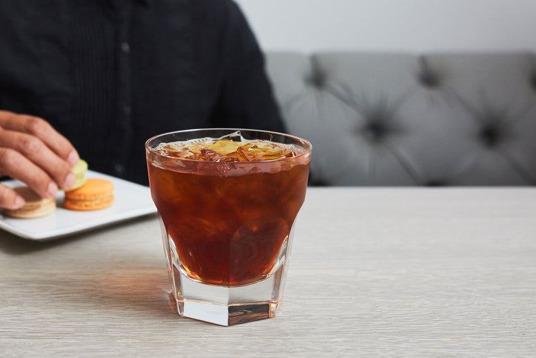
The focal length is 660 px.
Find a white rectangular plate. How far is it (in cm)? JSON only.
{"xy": [67, 217], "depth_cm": 56.4}
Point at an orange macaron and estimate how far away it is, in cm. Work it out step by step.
Position in the image: (89, 195)
Edges: (63, 204), (113, 188)
Span in pixels = sqrt((113 - 63)^2 + (204 - 188)^2) = 52 px
Physical span ≈ 4.6 cm
Distance = focal length * physical span / span in pixels = 660 * 4.6 / 52 = 58.4 cm
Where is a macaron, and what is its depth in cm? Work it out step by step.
Position in the image: (31, 205)
Edges: (3, 210), (55, 204)
Span in pixels = sqrt((55 - 3)^2 + (210 - 204)^2) = 52 px
Physical span ≈ 4.5 cm
Distance = focal length * physical span / span in pixels = 660 * 4.5 / 52 = 57.1 cm
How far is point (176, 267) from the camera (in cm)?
43.0
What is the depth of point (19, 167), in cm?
56.2
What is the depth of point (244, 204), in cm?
40.2
